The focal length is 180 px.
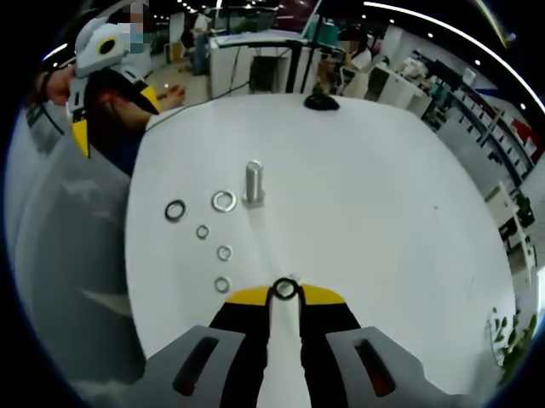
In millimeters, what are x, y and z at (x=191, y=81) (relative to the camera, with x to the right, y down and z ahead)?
(-1543, -2232, 2343)

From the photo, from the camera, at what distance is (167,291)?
0.169 m

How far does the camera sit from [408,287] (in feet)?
0.668

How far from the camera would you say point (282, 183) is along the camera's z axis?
278 mm

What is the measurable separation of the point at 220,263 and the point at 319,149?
27.2 cm

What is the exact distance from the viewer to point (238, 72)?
1572 millimetres

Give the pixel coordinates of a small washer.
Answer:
(284, 289)

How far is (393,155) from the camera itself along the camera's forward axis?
0.382m

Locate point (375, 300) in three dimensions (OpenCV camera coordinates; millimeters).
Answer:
(131, 125, 192)

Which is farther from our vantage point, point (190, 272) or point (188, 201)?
point (188, 201)

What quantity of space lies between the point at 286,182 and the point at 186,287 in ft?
0.680

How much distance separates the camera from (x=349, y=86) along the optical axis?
1561 millimetres

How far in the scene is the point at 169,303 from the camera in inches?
6.38

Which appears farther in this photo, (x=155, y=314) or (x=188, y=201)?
(x=188, y=201)

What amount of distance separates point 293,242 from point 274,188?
8.9 centimetres

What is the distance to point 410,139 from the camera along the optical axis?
466 mm

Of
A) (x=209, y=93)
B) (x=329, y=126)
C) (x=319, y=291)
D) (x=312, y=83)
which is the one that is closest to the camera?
(x=319, y=291)

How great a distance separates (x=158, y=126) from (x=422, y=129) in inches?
39.64
